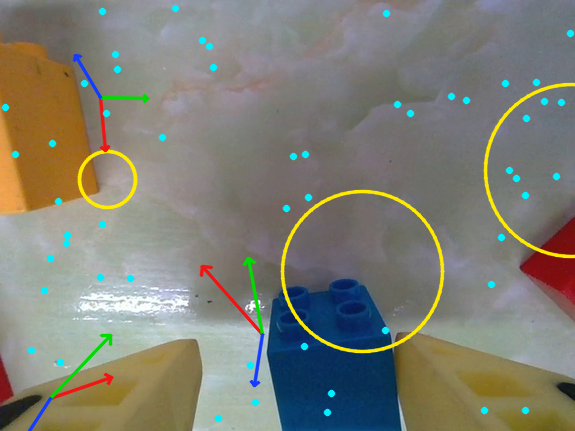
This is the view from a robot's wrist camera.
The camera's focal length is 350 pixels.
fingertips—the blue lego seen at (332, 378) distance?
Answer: About 0.012 meters from the blue lego seen at (332, 378).
